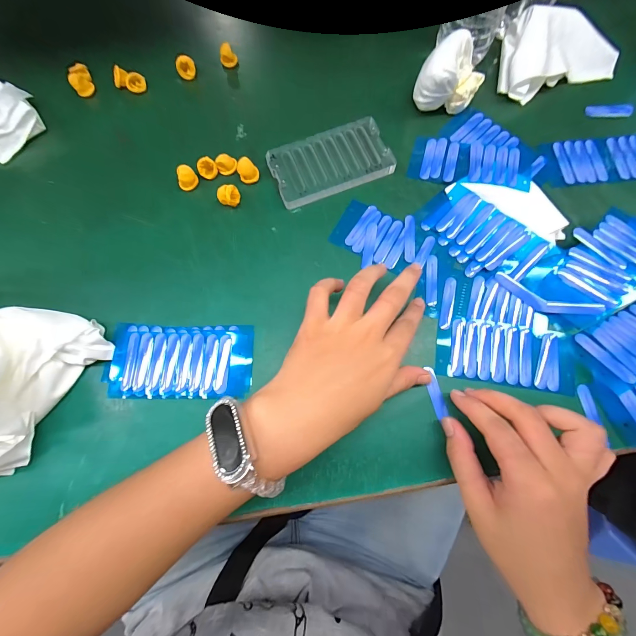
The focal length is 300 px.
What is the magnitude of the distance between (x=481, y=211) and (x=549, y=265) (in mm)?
80

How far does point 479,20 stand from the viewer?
0.313 m

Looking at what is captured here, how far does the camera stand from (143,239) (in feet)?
1.034

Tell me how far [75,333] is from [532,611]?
0.396 meters

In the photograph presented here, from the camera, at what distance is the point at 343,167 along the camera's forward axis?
0.313 metres

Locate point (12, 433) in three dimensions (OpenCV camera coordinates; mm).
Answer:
(-238, 90, 236)

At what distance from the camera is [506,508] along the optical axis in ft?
0.638

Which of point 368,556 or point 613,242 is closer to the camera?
point 613,242

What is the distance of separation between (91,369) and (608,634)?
413 millimetres

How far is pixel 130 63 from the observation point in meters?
0.367

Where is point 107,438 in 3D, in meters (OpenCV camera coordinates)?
(-0.180, 0.103, 0.260)

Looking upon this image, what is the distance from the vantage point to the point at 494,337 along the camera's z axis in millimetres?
278

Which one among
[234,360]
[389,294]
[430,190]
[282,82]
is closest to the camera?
[389,294]

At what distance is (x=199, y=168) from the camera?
1.042 ft

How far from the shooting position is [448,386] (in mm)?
265

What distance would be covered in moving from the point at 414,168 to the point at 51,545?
42.0cm

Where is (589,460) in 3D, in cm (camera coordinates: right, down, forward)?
(17.4, 9.2, 19.5)

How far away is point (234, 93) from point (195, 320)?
27.8cm

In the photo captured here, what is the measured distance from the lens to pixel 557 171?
319 millimetres

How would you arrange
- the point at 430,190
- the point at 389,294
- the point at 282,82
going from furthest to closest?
the point at 282,82
the point at 430,190
the point at 389,294

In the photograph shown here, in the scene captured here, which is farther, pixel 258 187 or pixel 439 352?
pixel 258 187

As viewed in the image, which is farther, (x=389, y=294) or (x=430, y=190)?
(x=430, y=190)

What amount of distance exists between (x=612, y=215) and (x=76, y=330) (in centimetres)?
49.4
